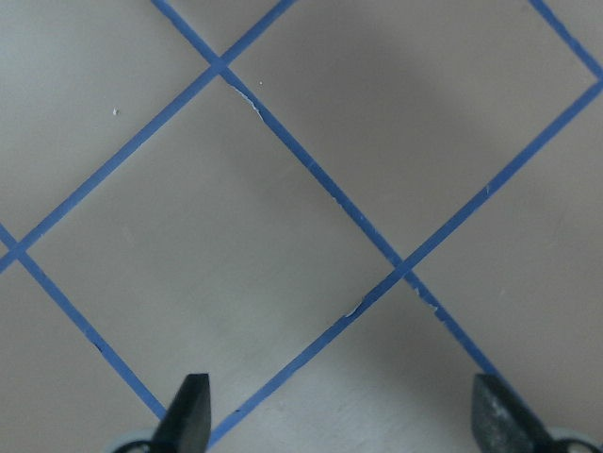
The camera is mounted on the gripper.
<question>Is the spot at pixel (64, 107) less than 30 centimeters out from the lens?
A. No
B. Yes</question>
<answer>A</answer>
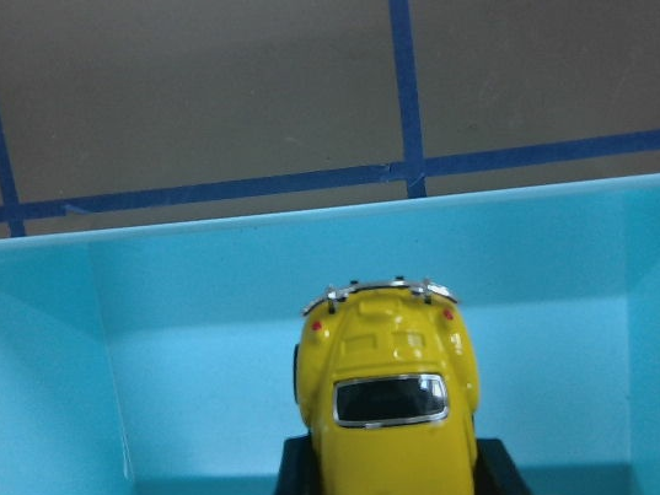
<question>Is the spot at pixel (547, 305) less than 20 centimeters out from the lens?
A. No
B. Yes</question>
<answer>A</answer>
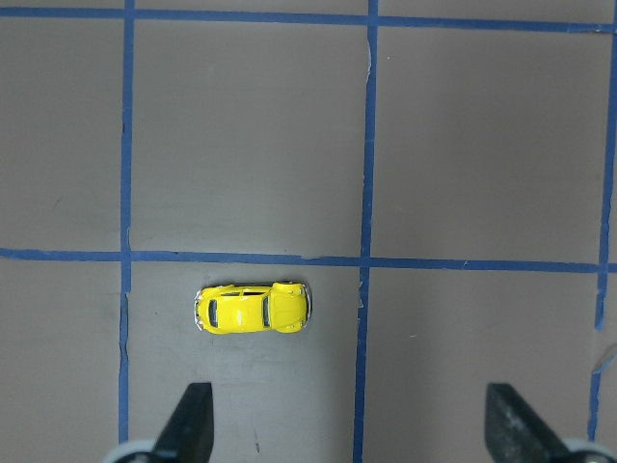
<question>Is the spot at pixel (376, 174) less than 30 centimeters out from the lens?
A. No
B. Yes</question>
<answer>A</answer>
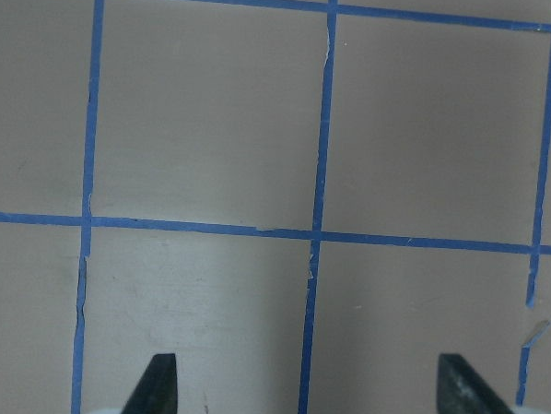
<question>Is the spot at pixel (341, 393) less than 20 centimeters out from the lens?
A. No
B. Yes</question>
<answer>A</answer>
